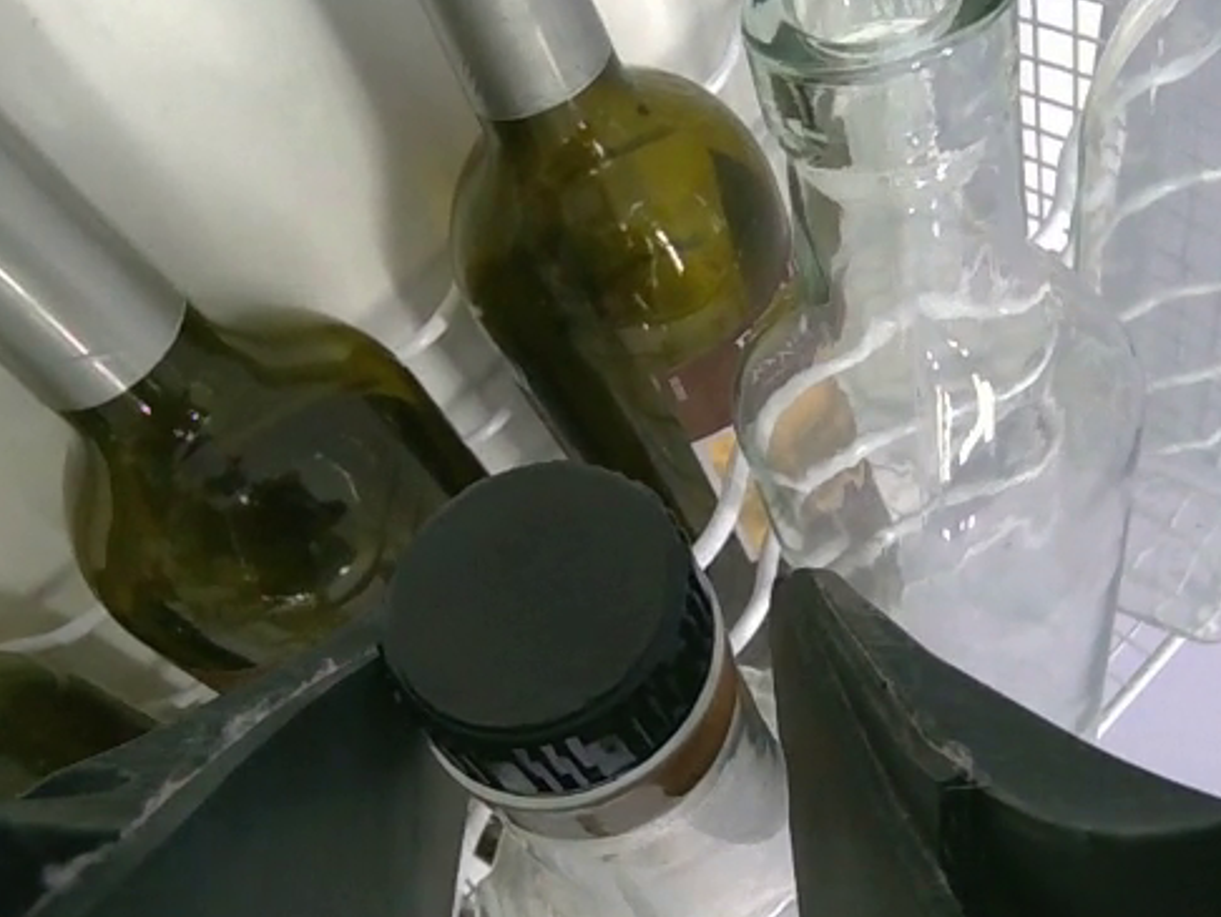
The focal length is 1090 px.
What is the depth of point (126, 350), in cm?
17.3
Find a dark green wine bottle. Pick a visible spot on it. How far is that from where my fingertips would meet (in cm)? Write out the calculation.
Where the fingertips would meet: at (626, 576), depth ≈ 14.9 cm
Dark green wine bottle: at (619, 209), depth ≈ 21.1 cm
Ahead = object depth - fingertip depth = 21.1 - 14.9 = 6.2 cm
Right of the fingertips ≈ -0.3 cm
Down from the fingertips ≈ -6.4 cm
Distance = sqrt(ahead^2 + right^2 + down^2) = sqrt(6.2^2 + (-0.3)^2 + (-6.4)^2) = 8.9 cm
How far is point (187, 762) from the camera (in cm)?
7.4
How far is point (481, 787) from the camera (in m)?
0.104
